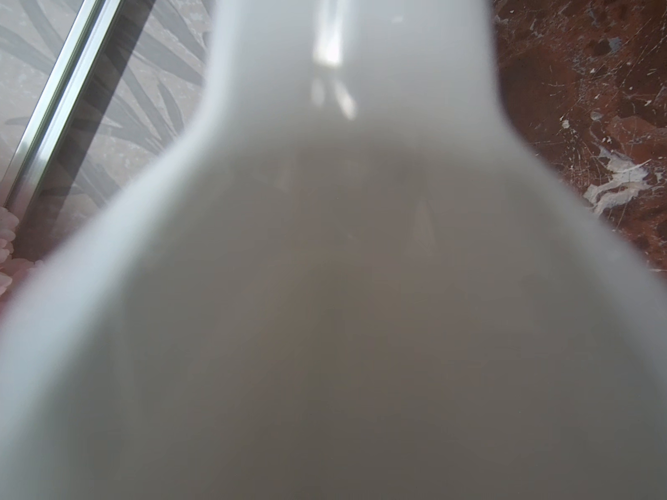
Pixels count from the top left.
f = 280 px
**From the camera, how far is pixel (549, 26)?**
around 303 mm

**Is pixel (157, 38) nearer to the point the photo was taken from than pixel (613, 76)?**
no

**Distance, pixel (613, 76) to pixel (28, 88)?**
around 665 mm

